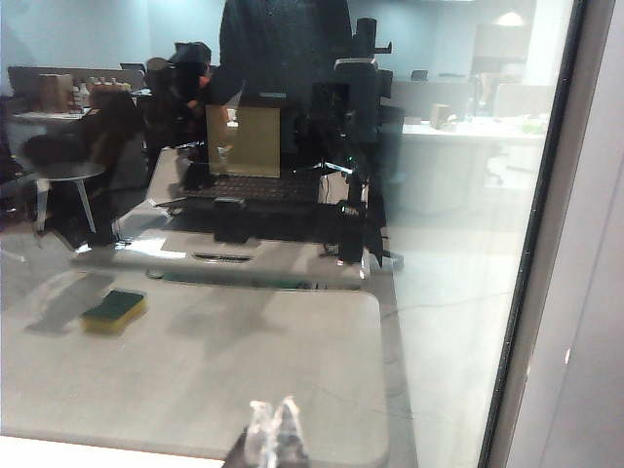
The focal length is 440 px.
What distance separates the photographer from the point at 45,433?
1.922 feet

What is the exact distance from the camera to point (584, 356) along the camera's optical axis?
1.412 feet

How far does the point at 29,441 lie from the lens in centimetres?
56.8

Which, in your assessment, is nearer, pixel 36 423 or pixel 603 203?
pixel 603 203

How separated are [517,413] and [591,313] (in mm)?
136

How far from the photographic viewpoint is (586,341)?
42.5 centimetres

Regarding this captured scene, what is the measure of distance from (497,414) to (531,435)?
44mm

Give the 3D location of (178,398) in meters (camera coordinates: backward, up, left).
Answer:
(-0.655, -0.244, 0.204)

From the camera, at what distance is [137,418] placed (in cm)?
61.6

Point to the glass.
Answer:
[293,195]

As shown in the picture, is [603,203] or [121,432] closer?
[603,203]

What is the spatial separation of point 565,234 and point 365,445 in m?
0.38

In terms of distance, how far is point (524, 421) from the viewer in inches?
18.38

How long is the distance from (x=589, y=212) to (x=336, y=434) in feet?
1.39

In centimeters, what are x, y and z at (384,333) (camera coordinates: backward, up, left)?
(-83.5, -19.1, -12.6)

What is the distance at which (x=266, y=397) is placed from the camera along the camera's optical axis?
0.67 meters

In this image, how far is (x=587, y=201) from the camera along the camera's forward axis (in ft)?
1.25
